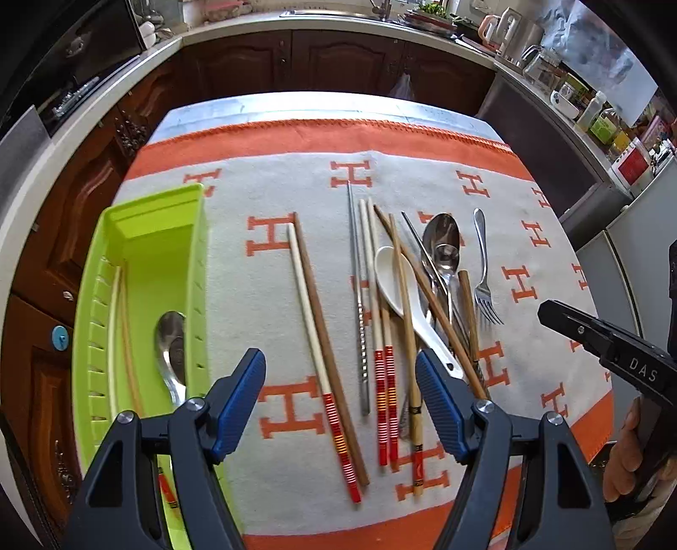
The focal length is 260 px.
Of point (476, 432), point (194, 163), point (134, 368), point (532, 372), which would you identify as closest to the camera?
point (476, 432)

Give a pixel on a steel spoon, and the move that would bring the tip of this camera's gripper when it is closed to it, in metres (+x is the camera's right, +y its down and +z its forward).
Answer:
[171,351], offset (-0.126, 0.014, 0.034)

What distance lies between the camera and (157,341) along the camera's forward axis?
16.4 centimetres

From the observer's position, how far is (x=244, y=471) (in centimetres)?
14.5

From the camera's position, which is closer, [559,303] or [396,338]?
[559,303]

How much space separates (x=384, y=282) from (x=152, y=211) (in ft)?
0.73

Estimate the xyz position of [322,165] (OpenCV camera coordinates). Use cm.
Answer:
(-1.7, -13.9, 27.4)

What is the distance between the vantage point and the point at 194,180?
9.75 inches

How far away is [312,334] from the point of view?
0.632 feet

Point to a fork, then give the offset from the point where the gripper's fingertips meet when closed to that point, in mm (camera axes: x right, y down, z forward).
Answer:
[485, 275], offset (152, -47, 107)

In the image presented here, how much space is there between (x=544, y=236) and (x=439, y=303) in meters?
0.24

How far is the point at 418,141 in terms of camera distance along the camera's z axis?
323 mm

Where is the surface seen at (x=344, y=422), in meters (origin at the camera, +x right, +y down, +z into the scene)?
(0.005, 0.097, 0.169)

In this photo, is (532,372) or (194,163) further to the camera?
(194,163)

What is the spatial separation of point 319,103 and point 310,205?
242 millimetres

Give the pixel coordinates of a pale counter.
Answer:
(295,23)

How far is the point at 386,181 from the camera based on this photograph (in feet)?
0.90

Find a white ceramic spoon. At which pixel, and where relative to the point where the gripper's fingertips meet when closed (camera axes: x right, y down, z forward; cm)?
[387, 279], offset (4.1, -4.1, 8.0)

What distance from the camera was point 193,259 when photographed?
160 millimetres

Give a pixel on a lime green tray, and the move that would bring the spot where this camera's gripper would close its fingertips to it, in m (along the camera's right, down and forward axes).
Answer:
(165, 236), offset (-0.168, -0.084, 0.081)

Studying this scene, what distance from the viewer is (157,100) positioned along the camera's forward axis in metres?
0.42

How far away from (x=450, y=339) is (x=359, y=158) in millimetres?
226
